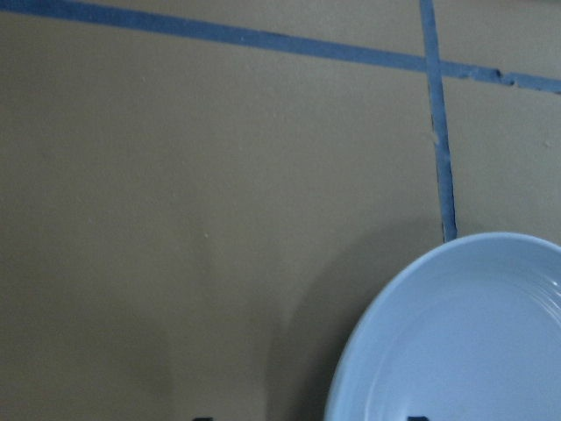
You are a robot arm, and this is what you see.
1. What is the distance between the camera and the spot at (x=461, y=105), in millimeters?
The spot at (x=461, y=105) sits about 259 mm away.
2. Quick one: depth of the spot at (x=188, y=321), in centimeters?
Around 19.4 cm.
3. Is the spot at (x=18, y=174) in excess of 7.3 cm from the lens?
Yes
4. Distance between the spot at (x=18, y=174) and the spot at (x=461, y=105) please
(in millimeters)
Just about 250 mm.
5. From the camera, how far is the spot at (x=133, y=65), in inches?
7.9 in or so.
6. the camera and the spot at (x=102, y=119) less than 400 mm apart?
Yes
